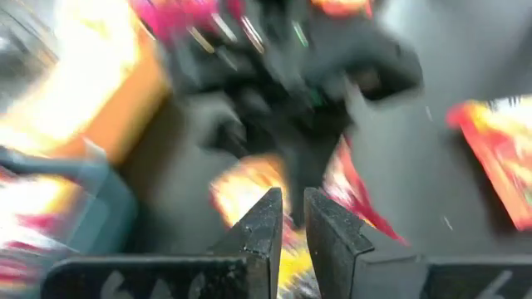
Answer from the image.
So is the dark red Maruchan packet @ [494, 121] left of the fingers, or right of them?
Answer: right
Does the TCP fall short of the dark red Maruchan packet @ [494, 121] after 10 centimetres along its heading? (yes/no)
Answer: Yes.
